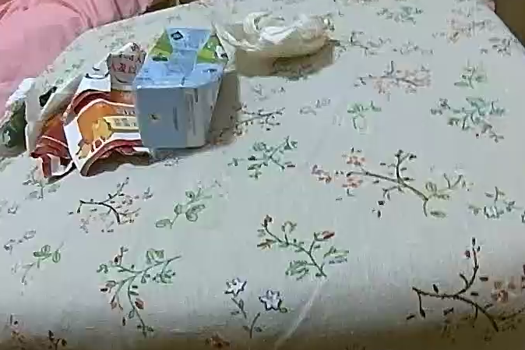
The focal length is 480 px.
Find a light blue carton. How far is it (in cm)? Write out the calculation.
Position in the image: (181, 121)
Edges: (135, 88), (219, 88)
Size in the image = 219 - 135 = 84 px
True size ≈ 5.3 cm
Depth = focal length * true size / size in the image = 480 * 5.3 / 84 = 30.3 cm
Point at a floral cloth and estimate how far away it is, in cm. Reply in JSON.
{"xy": [406, 191], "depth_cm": 22.2}
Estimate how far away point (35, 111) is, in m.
0.383
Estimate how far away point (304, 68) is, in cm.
36.0
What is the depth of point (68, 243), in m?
0.276
